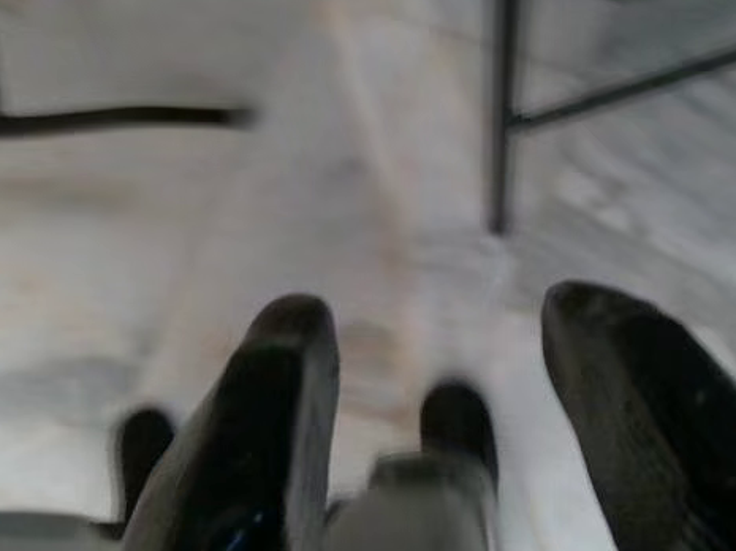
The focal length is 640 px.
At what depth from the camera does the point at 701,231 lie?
0.63 m

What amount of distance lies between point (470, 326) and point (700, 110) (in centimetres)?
32.0

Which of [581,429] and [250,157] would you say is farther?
[250,157]

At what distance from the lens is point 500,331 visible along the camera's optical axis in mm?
643

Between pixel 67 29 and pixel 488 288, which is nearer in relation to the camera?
pixel 488 288

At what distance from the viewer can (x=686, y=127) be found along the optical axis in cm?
63.6

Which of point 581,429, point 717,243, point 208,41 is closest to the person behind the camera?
point 581,429

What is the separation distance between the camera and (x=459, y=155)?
0.66 m

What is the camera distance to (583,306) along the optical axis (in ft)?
0.29

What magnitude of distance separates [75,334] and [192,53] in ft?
1.20

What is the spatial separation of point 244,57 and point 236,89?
4.4 cm

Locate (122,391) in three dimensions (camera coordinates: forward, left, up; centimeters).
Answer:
(68.4, 25.6, -12.2)

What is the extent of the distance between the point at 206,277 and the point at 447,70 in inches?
13.19

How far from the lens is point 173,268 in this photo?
694 millimetres

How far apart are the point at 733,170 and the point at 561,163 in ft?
0.56

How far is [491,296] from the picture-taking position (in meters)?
0.65

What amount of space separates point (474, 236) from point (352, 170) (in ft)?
0.47

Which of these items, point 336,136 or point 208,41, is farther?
point 208,41

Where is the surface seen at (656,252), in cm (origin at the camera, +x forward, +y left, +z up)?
(63.3, -28.7, 2.3)

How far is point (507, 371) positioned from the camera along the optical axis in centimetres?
64.0

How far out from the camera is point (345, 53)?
0.70 m

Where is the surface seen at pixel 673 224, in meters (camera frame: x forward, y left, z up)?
(0.633, -0.305, 0.051)

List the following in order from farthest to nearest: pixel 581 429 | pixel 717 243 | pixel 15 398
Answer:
pixel 15 398, pixel 717 243, pixel 581 429
